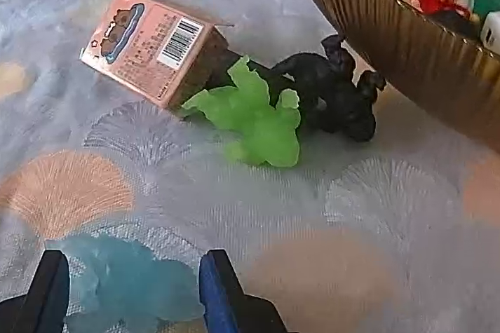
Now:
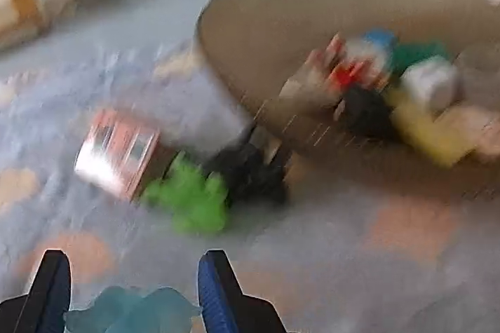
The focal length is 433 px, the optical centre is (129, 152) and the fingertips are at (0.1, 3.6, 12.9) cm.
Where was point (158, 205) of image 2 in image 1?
[202, 122]
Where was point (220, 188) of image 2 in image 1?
[296, 107]
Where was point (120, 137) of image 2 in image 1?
[152, 25]
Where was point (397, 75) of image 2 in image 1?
[481, 17]
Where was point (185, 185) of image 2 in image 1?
[243, 101]
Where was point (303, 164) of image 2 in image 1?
[393, 93]
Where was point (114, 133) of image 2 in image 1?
[143, 20]
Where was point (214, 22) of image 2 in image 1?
out of view
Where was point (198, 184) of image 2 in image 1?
[263, 100]
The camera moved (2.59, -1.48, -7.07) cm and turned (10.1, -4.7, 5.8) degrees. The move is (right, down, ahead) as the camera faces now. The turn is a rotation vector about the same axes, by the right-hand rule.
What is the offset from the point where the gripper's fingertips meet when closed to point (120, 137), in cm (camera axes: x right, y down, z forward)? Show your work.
In image 1: (152, 25)
Lens distortion: small
Without the rotation = (152, 25) rotated by (-10.1, 4.7, -5.8) degrees = (178, 101)
Parallax in x = 178 − 120 = 58 px
Pixels from centre = 178 − 129 = 49 px
Depth = (focal length × move right − pixels from centre × move ahead) ÷ parallax = (433 × 2.59 − 49 × (-7.07)) ÷ 58 = (1121.47 − (-346.43)) ÷ 58 = 1467.9 ÷ 58 = 25.3 cm
Right of the camera = (x − centre x) × depth ÷ focal length = (120 − 129) × 25.3 ÷ 433 = -0.5 cm
Down from the camera = (y − centre y) × depth ÷ focal length = (137 − 152) × 25.3 ÷ 433 = -0.9 cm
From the fingertips = (right, down, depth) − fingertips = (-0.5, -0.9, 25.3) − (0.1, 3.6, 12.9) = (-0.6, -4.5, 12.4) cm
Would closing now pinch that exact spot? no
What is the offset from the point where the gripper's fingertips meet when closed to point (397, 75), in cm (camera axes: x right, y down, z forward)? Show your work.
In image 1: (481, 17)
Lens distortion: too large to triangulate
Estimated depth ≈ 24.6 cm
Right of the camera ≈ 17.9 cm
Down from the camera ≈ -5.2 cm
From the fingertips = (right, down, depth) − fingertips = (17.9, -5.2, 24.6) − (0.1, 3.6, 12.9) = (17.8, -8.8, 11.7) cm
Would closing now pinch that exact spot? no
